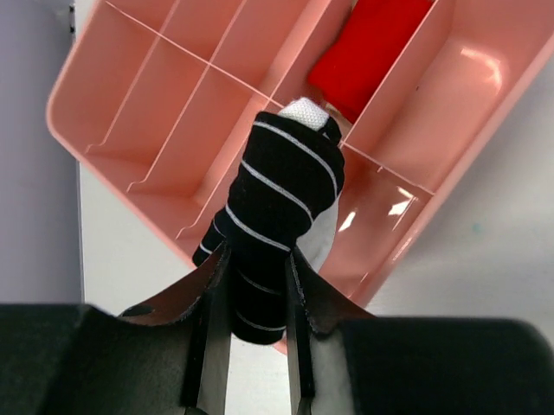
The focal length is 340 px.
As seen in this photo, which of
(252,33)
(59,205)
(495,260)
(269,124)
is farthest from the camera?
(59,205)

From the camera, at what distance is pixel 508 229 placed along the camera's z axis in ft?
0.726

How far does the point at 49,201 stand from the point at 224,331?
393 millimetres

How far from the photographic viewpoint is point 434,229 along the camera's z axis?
0.239 meters

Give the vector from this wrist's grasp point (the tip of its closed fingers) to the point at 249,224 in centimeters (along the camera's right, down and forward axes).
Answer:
(-0.3, -1.2, -2.7)

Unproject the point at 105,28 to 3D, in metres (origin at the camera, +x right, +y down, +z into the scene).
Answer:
(-0.141, -0.150, 0.276)

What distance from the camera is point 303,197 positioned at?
4.78 inches

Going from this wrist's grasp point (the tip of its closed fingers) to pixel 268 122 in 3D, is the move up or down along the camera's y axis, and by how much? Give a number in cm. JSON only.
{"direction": "up", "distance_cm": 4.9}

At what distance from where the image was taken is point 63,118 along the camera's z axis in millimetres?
288

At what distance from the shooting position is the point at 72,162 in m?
0.416

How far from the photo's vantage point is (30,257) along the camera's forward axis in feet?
1.231

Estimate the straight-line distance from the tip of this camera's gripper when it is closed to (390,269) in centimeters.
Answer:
6.9

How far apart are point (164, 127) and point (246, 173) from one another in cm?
19.8

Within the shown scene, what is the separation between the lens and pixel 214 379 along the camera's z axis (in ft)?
0.306

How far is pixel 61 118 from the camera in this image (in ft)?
0.943

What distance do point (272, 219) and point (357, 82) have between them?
142 mm

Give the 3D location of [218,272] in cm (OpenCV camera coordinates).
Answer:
(-1.8, 2.0, 10.6)

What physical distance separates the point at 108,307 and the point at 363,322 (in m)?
0.388

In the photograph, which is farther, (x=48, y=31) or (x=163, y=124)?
(x=48, y=31)

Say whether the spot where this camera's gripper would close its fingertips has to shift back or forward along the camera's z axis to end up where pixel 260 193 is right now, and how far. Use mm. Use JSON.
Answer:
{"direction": "back", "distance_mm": 29}

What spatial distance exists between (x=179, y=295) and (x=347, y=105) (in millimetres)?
182

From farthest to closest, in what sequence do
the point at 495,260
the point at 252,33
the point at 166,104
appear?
the point at 166,104
the point at 252,33
the point at 495,260

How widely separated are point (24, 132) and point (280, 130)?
1.324 feet

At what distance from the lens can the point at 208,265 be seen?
11.2 cm

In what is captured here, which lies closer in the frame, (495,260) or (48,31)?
(495,260)

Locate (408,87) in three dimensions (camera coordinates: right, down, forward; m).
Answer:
(0.092, -0.085, 0.234)

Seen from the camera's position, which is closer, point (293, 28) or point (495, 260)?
point (495, 260)
